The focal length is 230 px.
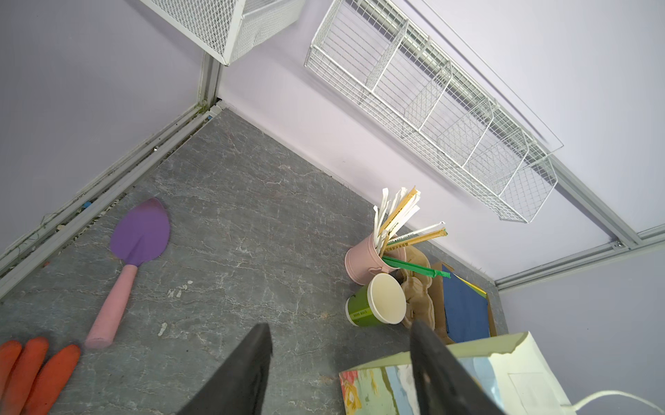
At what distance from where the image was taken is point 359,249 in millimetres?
534

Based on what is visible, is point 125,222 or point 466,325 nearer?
point 125,222

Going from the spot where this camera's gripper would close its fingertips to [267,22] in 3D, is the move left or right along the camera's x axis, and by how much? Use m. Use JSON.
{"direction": "left", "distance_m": 0.093}

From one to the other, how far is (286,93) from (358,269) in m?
0.451

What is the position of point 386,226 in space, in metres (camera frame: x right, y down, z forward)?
(0.112, 0.045, 0.519)

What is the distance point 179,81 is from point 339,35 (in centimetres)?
35.9

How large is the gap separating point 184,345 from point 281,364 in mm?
154

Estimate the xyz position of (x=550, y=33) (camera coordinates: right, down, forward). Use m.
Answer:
(0.376, -0.282, 0.410)

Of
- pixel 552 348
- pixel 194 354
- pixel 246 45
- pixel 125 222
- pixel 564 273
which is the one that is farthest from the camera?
pixel 564 273

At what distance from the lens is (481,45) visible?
17.38 inches

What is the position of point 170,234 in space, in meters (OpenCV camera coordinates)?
(-0.290, 0.049, 0.408)

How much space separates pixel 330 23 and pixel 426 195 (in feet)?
1.668

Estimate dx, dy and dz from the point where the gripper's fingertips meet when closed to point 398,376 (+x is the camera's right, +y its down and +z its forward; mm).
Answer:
(77, 147, 193)

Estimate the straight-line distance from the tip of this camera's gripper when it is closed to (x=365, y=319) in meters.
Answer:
0.404

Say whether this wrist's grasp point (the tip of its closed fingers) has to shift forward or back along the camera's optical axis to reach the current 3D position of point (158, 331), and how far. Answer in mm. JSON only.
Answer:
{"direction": "forward", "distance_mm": 246}

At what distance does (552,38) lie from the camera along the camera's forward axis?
0.415 meters

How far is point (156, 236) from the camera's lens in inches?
15.32

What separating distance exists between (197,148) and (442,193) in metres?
0.673

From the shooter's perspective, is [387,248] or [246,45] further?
[387,248]

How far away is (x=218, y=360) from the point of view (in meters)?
0.359

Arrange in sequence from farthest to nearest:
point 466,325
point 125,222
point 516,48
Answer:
point 466,325, point 516,48, point 125,222

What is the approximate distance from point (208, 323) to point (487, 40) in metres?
0.676

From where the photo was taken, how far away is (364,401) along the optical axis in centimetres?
34.8

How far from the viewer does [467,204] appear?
0.734 metres

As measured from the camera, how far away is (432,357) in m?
0.074

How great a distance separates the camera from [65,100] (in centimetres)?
31.3

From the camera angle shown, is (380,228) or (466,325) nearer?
(380,228)
